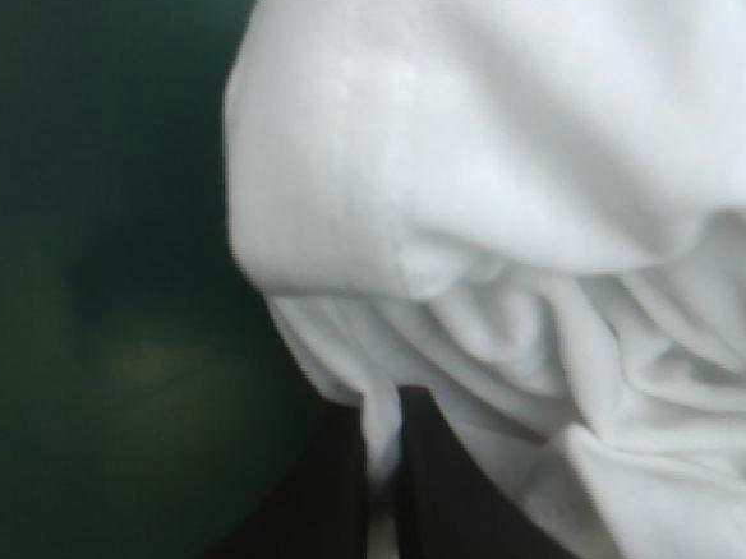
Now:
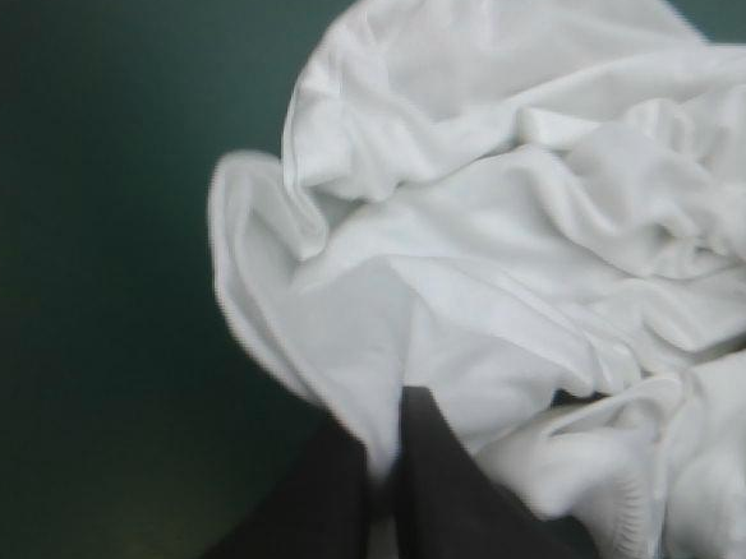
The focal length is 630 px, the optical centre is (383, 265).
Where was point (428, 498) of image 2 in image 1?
on the gripper
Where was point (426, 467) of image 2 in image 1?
on the gripper
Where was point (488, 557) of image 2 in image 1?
on the gripper
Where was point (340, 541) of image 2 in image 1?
on the gripper
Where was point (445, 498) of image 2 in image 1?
on the gripper
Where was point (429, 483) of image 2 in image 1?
on the gripper
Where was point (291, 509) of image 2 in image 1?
on the gripper
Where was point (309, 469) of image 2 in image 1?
on the gripper
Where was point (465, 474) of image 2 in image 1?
on the gripper
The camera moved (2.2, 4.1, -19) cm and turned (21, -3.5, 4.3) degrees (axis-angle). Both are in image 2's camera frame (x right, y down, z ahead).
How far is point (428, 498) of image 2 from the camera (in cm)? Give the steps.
In image 1: it moves with the camera, so can't triangulate
Depth ≈ 8.0 cm
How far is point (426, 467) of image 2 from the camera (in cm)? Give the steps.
In image 1: it moves with the camera, so can't triangulate
Depth ≈ 8.7 cm
